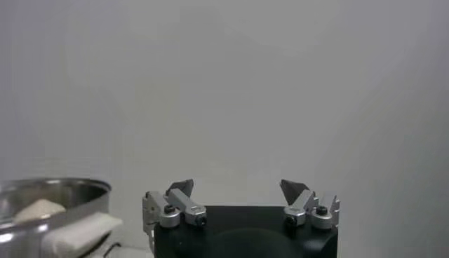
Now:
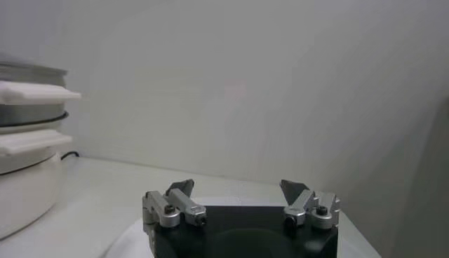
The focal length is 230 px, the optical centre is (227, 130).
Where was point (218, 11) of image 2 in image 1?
[243, 100]
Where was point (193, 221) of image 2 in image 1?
on the gripper
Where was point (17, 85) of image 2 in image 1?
[69, 234]
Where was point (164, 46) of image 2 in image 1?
[195, 136]
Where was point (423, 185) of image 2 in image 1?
out of view
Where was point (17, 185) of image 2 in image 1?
out of view
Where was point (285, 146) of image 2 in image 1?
hidden
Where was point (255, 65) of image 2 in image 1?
[285, 146]
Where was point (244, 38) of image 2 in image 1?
[271, 121]
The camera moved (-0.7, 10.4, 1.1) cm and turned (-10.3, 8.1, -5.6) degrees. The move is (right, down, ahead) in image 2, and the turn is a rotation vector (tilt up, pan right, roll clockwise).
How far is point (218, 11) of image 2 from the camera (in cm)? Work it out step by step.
Match in image 1: (243, 100)
Lens distortion: small
Without the rotation = (243, 100) rotated by (10.3, -8.1, 5.6) degrees = (215, 57)
Parallax in y = 57 − 11 = 46 px
Pixels from centre = 57 − 130 = -73 px
Depth = (focal length × move down − pixels from centre × move ahead) / parallax = (230 × 10.4 − (-73) × 1.1) / 46 = (2392 − (-80.3)) / 46 = 2472.3 / 46 = 53.7 cm
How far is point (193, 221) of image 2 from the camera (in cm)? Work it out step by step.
Match in image 1: it moves with the camera, so can't triangulate
Depth ≈ 14.4 cm
